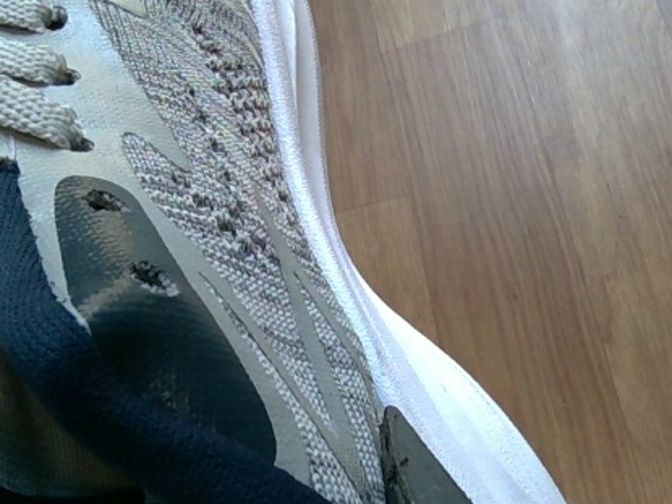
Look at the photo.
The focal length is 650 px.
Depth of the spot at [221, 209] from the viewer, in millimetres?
90 mm
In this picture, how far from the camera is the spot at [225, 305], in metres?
0.078 m
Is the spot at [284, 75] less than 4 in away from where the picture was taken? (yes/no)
no
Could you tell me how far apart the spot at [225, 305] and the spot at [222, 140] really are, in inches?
1.3 in
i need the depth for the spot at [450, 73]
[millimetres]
632 mm
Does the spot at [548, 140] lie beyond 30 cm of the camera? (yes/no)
yes
